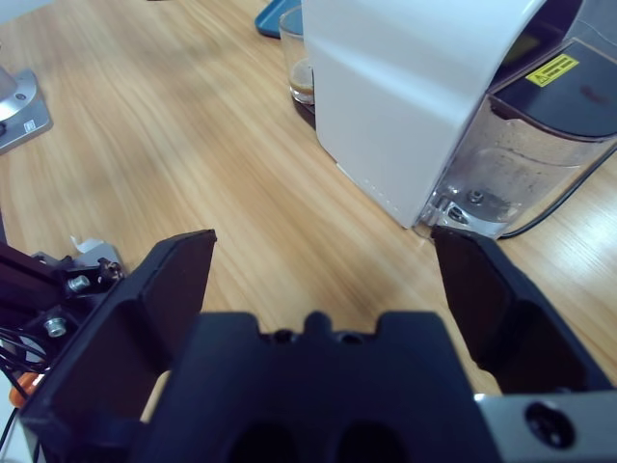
Question: From this vantage point, how far off is the spot at 364,20 (centimetres)?
Answer: 20.8

Question: From where this photo was taken, how far away is the spot at 137,213 (centimetres)?
Answer: 33.6

Question: Report the point-to-point distance between the spot at 120,146 and the spot at 364,20. (Unit: centimetres)
Answer: 35.2

Question: How far away does the spot at 417,96 sit from the point where this was shot (centimetres)?
Answer: 20.4

Question: What is the depth value of the spot at 65,221 (centimetres)?
Answer: 33.4

Question: What's the depth of the spot at 246,264 in this frame (centimetres)?
Answer: 30.3

